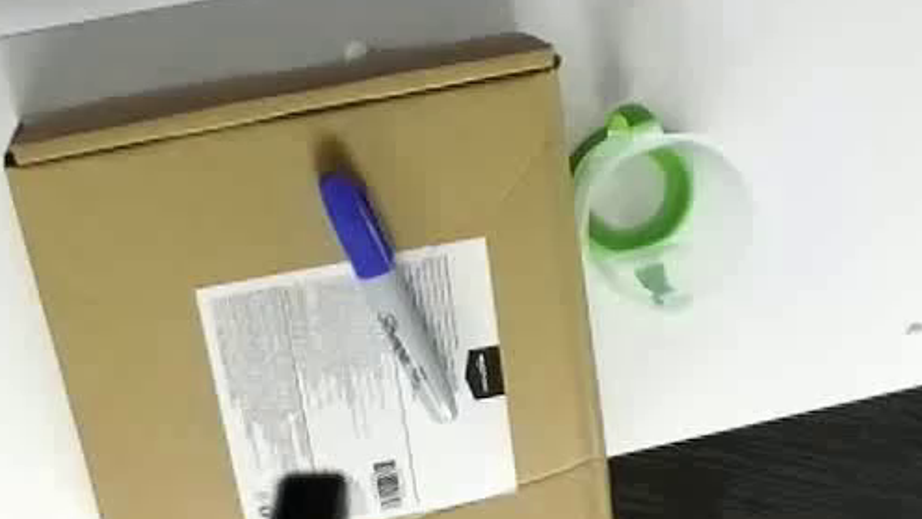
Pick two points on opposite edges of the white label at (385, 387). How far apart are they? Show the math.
Physical size ≈ 13.9 cm
Endpoints: (221, 417), (501, 366)
Apparent size = sqrt((501 - 221)^2 + (417 - 366)^2) = 285 px
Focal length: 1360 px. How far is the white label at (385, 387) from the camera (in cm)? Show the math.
Distance from the camera = focal length * physical size / apparent size = 1360 * 13.9 / 285 = 66.3 cm
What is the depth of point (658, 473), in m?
1.507
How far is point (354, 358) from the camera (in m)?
0.662
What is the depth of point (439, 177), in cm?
63.6
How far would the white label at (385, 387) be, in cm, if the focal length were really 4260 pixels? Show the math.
Distance from the camera = focal length * physical size / apparent size = 4260 * 13.9 / 285 = 207.8 cm
